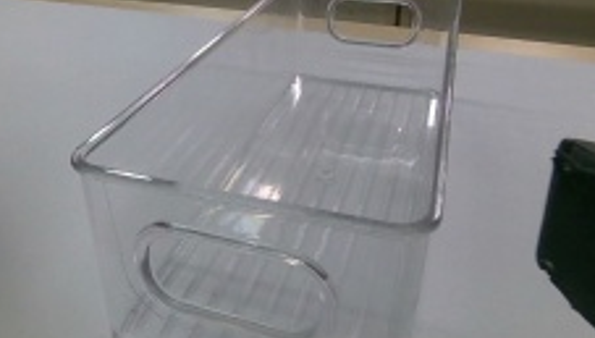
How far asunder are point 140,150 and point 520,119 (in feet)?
0.78

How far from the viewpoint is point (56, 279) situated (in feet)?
0.71

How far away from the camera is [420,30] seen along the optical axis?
357mm

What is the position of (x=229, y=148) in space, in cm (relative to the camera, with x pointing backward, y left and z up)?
(-29.0, 3.5, 1.1)

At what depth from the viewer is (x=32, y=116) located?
1.091 feet

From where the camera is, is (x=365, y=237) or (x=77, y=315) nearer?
(x=365, y=237)

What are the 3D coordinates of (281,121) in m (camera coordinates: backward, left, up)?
(-0.337, 0.010, 0.028)

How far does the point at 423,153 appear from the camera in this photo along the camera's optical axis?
0.31 m

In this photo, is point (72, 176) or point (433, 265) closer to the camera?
point (433, 265)

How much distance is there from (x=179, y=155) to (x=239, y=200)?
92 millimetres

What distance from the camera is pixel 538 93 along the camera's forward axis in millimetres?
381

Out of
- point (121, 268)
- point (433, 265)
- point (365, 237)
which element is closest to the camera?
point (365, 237)

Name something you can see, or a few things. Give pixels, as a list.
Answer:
- clear plastic bin (258,289)

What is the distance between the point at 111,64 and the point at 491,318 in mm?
307

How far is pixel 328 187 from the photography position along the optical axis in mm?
284

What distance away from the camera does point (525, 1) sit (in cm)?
145.5

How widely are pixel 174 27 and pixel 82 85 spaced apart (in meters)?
0.13

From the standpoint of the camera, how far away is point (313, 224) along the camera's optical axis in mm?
143
